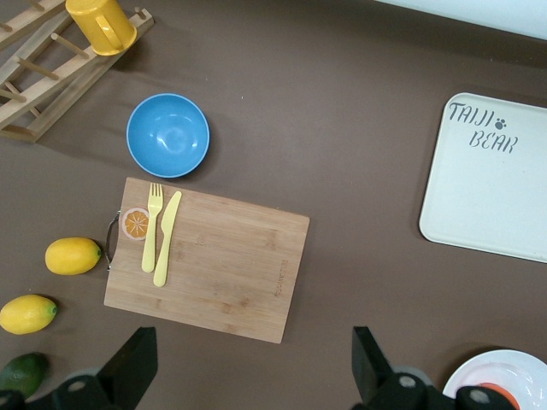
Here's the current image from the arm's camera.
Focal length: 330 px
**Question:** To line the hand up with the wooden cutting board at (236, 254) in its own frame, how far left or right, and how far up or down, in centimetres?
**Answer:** 6.1 centimetres left / 5.5 centimetres down

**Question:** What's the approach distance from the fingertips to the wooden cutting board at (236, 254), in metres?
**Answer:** around 0.420 metres

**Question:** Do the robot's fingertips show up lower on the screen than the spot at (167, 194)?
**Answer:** yes

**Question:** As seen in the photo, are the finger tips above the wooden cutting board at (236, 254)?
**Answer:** no

